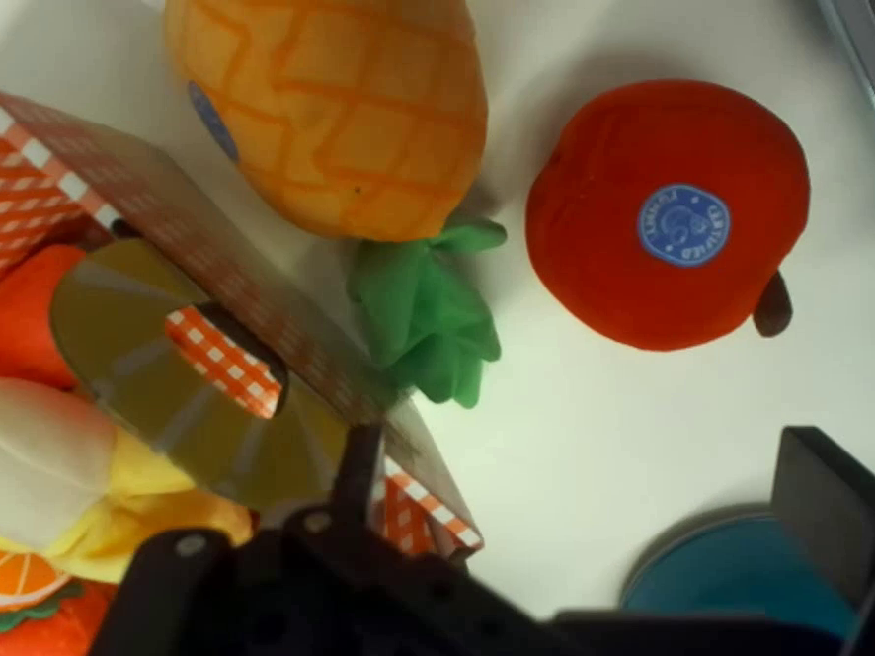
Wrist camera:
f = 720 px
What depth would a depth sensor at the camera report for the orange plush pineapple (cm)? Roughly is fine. 18
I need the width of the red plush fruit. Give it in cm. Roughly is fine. 7
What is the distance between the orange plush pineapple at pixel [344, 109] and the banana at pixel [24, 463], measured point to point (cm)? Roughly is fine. 15
